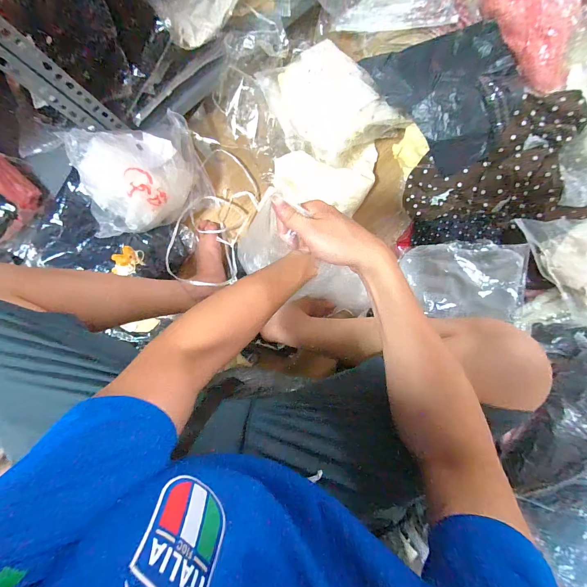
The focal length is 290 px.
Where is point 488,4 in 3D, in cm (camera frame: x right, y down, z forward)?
(36.6, -54.1, 54.1)

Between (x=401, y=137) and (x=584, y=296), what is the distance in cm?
46.1

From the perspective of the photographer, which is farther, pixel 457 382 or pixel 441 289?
pixel 441 289

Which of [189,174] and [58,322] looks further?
[189,174]

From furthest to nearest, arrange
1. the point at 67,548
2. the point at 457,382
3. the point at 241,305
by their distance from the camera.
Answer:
the point at 241,305, the point at 457,382, the point at 67,548

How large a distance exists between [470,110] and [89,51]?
2.312 feet

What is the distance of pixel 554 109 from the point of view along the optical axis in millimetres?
521

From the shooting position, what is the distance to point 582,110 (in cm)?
51.3

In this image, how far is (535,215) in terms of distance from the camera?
0.537 metres

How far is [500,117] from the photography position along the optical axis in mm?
525

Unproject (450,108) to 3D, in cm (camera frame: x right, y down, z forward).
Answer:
(29.4, -34.6, 54.1)

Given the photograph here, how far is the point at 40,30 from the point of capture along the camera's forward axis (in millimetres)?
524

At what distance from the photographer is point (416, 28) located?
61.3 centimetres

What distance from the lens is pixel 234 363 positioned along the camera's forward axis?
683mm

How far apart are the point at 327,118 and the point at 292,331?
468 millimetres

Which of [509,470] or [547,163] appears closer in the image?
[509,470]

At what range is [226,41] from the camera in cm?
56.5

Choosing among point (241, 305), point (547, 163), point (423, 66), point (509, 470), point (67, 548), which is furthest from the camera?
point (423, 66)

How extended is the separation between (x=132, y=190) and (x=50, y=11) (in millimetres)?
342

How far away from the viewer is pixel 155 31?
0.492m

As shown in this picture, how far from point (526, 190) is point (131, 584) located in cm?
73.5

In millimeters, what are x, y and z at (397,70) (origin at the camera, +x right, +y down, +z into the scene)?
(217, -464, 601)

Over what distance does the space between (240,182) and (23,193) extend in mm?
453
